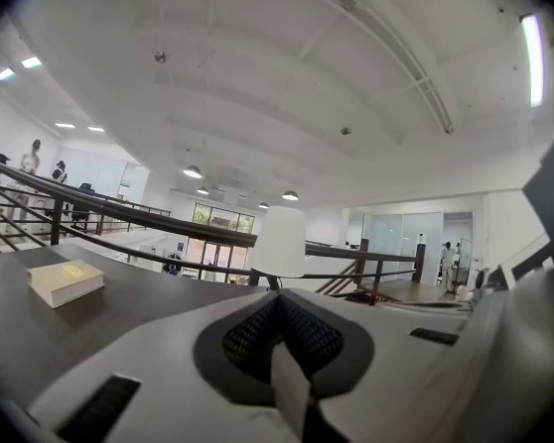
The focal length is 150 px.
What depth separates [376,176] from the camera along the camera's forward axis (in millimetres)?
3699

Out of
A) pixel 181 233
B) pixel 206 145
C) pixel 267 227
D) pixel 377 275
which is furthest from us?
pixel 206 145

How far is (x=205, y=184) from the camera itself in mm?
5784

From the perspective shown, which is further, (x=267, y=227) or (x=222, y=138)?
(x=222, y=138)

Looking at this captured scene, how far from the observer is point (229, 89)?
2.278 meters

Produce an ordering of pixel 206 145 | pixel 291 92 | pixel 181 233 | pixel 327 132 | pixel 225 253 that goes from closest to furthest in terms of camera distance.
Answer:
1. pixel 181 233
2. pixel 291 92
3. pixel 327 132
4. pixel 206 145
5. pixel 225 253

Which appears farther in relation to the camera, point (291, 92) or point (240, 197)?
point (240, 197)

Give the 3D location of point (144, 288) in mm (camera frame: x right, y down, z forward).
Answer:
(-489, 255, 418)

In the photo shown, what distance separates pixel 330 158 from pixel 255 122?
7.611ft

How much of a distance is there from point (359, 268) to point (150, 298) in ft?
12.051

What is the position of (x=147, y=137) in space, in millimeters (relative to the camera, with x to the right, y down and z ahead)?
(-3891, -2547, 3264)

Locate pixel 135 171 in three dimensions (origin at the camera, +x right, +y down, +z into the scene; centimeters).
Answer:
(-497.7, -174.2, 391.3)

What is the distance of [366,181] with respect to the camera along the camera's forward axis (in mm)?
3953

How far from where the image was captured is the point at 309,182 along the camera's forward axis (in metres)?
5.617

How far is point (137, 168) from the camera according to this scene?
3942 millimetres

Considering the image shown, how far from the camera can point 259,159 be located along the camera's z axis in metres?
4.566

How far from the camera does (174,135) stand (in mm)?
3608

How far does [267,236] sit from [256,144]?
167.32 inches

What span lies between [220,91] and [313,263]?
3.858m

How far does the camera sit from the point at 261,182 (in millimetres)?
5921

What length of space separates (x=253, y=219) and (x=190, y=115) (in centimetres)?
449.6

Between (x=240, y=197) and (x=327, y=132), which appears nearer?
(x=327, y=132)

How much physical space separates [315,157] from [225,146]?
8.876ft
